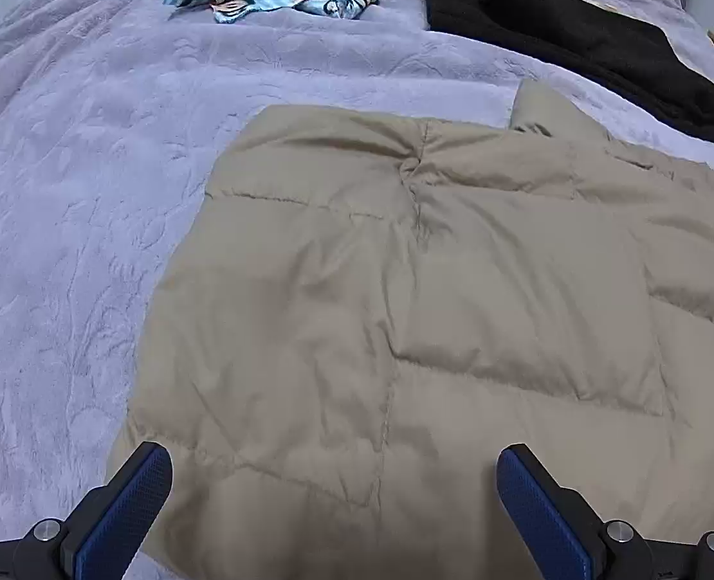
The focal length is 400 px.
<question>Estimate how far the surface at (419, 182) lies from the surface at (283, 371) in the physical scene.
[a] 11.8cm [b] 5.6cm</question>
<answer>[a]</answer>
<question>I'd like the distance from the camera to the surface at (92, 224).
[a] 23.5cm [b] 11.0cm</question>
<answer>[a]</answer>
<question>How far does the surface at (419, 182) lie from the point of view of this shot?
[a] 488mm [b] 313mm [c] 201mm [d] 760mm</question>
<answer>[c]</answer>
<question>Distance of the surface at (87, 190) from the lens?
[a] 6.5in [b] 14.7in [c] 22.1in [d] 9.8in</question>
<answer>[d]</answer>
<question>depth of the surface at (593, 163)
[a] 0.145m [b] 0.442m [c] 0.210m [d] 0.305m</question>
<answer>[c]</answer>
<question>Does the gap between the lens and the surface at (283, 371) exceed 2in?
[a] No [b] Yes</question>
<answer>[b]</answer>
